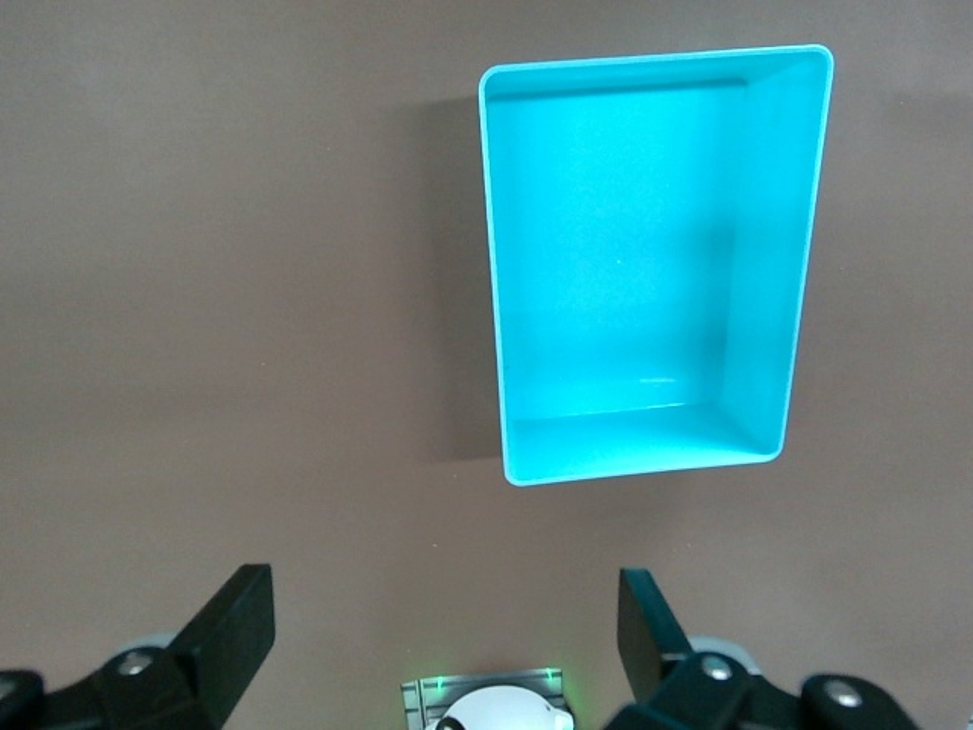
the turquoise bin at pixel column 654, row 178 L/R of the gripper:
Right.
the turquoise bin forward offset from the jaw tips along the tool axis:
0.371 meters.
fingers-to-turquoise bin vertical offset, tool frame:
0.183 meters up.
